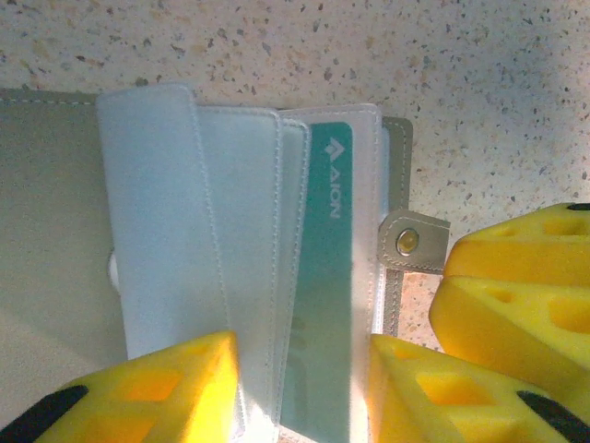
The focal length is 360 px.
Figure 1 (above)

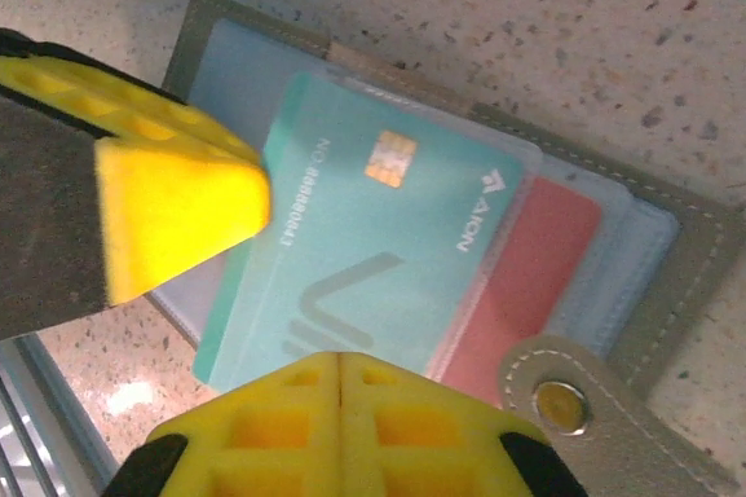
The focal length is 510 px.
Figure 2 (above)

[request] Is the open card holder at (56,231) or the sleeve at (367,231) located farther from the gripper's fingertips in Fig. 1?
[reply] The open card holder
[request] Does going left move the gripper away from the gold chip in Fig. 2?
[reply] Yes
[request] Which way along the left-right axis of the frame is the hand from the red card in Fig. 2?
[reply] Left
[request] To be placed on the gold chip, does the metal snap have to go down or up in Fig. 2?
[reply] Up
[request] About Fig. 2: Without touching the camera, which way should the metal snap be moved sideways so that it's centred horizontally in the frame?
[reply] Left
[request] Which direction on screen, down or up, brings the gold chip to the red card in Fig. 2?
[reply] Down
